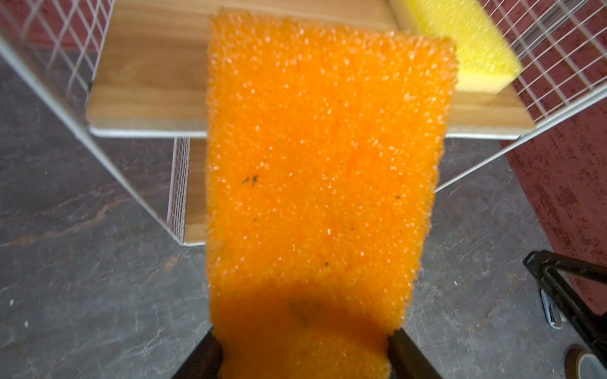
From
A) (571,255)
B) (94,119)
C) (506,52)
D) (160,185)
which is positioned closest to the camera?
(94,119)

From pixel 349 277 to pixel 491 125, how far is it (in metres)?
0.17

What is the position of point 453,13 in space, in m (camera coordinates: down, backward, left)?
(-0.126, -0.176, -0.115)

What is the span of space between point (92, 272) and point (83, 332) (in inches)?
2.37

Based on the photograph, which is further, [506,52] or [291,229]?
[506,52]

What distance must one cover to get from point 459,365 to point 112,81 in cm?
50.0

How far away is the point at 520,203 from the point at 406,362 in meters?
0.63

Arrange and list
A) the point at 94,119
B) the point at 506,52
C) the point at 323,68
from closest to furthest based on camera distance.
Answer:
the point at 323,68, the point at 94,119, the point at 506,52

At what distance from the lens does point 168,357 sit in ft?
0.90

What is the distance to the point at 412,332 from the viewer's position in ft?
1.15

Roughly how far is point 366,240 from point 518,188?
2.177 ft

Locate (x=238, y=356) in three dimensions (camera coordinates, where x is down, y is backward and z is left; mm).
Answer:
(45, -68, 19)

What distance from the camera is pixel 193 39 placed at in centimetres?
13.9

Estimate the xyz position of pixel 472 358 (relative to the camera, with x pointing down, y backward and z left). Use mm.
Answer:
(243, -358, -260)

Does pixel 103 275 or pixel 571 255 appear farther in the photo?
pixel 571 255

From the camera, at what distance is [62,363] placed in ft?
0.83

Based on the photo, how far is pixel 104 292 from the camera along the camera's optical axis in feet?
0.93

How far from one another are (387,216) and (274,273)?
33mm

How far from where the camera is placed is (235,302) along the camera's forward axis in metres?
0.06

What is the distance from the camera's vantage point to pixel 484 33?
17.4 cm

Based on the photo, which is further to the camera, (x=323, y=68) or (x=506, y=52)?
(x=506, y=52)

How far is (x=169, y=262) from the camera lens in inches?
12.29

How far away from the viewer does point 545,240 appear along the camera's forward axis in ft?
1.59
